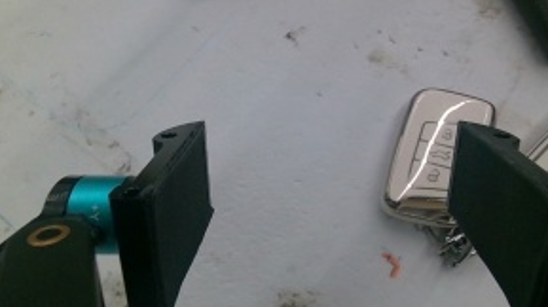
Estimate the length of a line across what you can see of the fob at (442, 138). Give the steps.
Real size ≈ 6.5 cm
Edge pixels: (413, 223), (459, 92)
Apparent size = √((459 − 413)² + (223 − 92)²) = 139 px
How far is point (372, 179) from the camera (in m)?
0.196
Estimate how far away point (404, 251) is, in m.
0.181
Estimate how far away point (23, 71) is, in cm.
23.9
